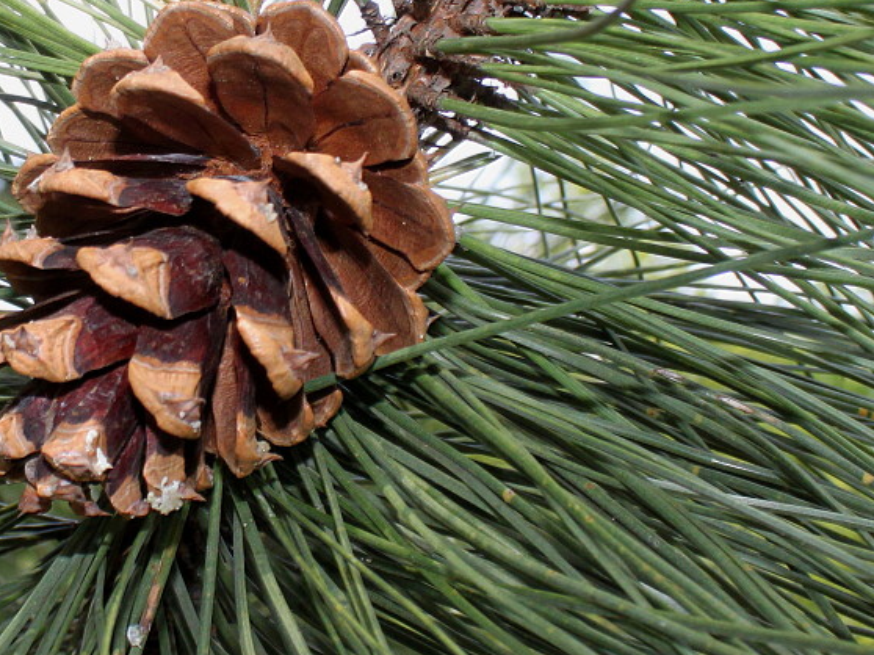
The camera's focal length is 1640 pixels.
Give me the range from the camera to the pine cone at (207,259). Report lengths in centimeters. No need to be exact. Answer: That's 24 cm.
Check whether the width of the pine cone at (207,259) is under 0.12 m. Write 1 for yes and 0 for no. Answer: 1
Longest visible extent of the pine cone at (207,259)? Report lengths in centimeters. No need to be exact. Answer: It comes to about 8 cm.
